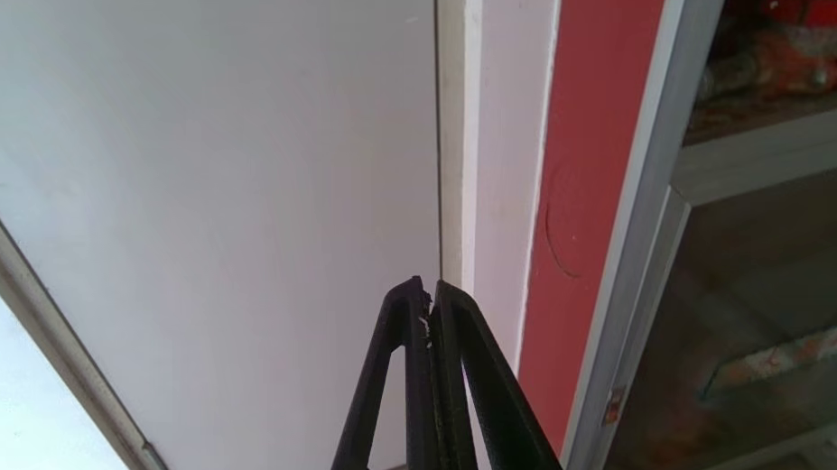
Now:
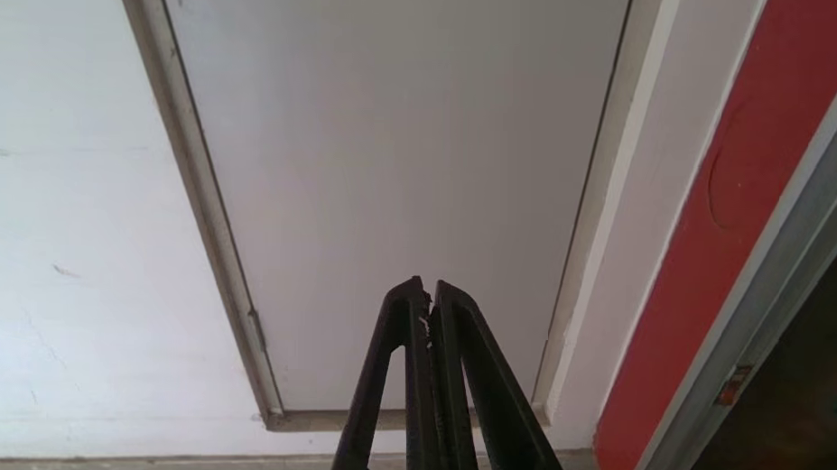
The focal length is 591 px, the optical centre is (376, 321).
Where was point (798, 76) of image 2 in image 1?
[595, 144]
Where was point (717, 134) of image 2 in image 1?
[542, 191]
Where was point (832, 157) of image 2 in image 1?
[640, 213]
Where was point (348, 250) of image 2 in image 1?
[229, 363]
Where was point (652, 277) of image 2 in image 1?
[521, 317]
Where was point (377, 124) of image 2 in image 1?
[229, 244]
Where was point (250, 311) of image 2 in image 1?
[144, 445]
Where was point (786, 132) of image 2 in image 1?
[598, 191]
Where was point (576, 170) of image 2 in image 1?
[429, 243]
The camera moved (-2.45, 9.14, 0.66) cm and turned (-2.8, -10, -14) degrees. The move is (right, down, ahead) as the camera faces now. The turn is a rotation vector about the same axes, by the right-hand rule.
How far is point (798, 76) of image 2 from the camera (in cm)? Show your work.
In image 1: (595, 144)
Lens distortion: small
With the camera's turn undone = (595, 144) rotated by (2.8, 10, 14) degrees = (771, 173)
Parallax in y = 173 - 76 = 97 px
Pixels from centre = 173 - 321 = -148 px
Depth = (focal length * move down - pixels from centre * move ahead) / parallax = (591 * 9.14 - (-148) * 0.66) / 97 = (5401.74 - (-97.68)) / 97 = 5499.42 / 97 = 56.7 cm
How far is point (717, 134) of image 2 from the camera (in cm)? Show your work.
In image 1: (542, 191)
Lens distortion: small
With the camera's turn undone = (542, 191) rotated by (2.8, 10, 14) degrees = (695, 211)
Parallax in y = 211 - 134 = 77 px
Pixels from centre = 211 - 321 = -110 px
Depth = (focal length * move down - pixels from centre * move ahead) / parallax = (591 * 9.14 - (-110) * 0.66) / 77 = (5401.74 - (-72.6)) / 77 = 5474.34 / 77 = 71.1 cm
